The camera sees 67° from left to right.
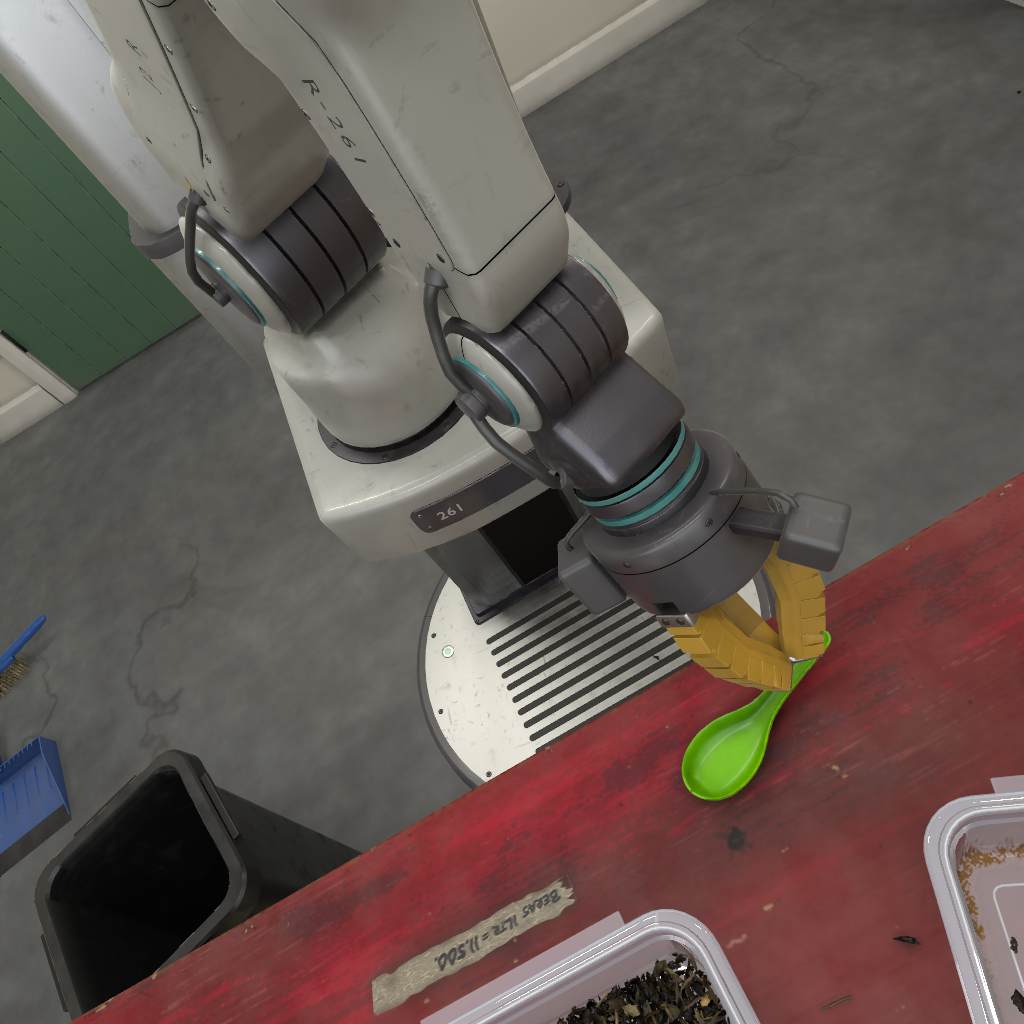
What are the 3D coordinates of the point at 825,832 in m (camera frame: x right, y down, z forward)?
(0.199, 0.203, 0.488)

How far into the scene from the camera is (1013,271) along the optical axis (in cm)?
152.3

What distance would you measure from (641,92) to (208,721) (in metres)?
2.086

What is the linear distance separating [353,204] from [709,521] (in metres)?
0.298

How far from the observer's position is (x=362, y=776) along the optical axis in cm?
146.1

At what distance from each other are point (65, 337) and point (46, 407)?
0.270 meters

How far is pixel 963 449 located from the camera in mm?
1373

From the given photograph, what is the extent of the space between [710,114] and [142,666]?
2.053m

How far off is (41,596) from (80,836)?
136.2 centimetres

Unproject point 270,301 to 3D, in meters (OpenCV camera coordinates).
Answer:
(-0.149, -0.130, 0.476)

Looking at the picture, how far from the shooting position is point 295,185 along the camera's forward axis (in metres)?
0.430

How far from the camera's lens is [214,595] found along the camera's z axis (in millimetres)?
1844

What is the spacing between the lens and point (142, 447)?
2257mm

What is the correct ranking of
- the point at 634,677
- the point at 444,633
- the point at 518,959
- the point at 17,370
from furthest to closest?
the point at 17,370
the point at 444,633
the point at 634,677
the point at 518,959

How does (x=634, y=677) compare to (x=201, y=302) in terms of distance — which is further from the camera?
(x=634, y=677)

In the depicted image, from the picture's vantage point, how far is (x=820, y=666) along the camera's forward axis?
0.541 m

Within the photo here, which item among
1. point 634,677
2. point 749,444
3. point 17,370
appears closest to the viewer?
point 634,677

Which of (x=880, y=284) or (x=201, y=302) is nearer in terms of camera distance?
(x=201, y=302)

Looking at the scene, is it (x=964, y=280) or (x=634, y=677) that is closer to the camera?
(x=634, y=677)

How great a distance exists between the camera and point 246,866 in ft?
2.775

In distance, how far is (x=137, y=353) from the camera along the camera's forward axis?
253.7 centimetres

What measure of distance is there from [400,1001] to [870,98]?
2.184 metres

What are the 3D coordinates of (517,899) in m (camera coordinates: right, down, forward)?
(0.004, 0.268, 0.533)
